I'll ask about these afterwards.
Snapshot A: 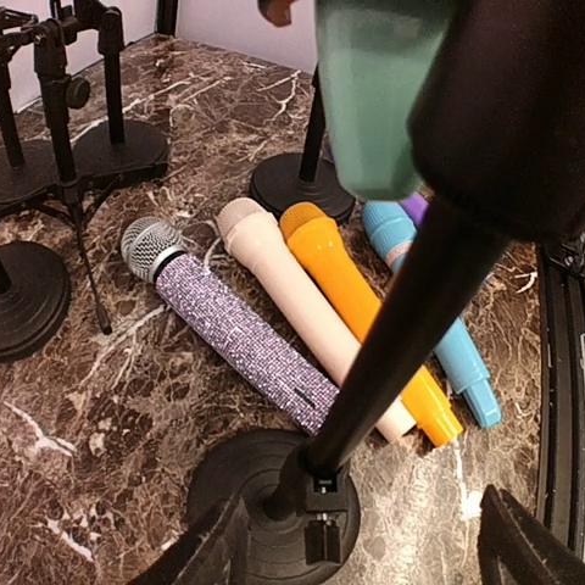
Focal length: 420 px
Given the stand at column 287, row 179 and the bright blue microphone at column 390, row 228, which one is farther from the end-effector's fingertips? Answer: stand
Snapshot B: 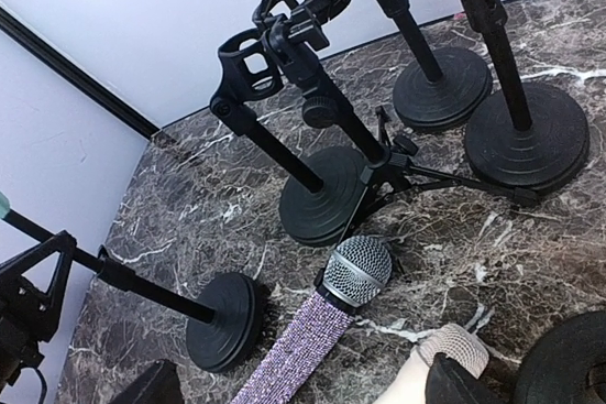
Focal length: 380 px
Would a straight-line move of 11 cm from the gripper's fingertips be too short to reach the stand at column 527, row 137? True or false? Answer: true
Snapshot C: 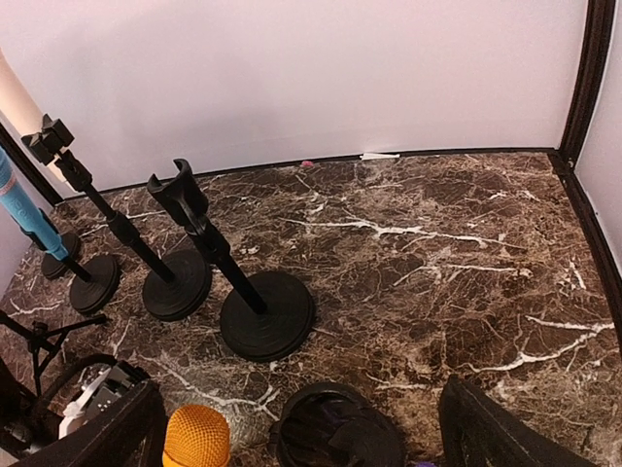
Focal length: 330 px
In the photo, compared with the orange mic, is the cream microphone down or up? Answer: up
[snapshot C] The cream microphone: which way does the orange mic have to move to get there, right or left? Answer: left
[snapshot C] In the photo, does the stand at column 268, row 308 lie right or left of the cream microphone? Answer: right
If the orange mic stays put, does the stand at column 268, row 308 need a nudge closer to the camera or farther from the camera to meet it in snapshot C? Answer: closer
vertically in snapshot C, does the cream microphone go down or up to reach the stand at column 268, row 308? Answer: down
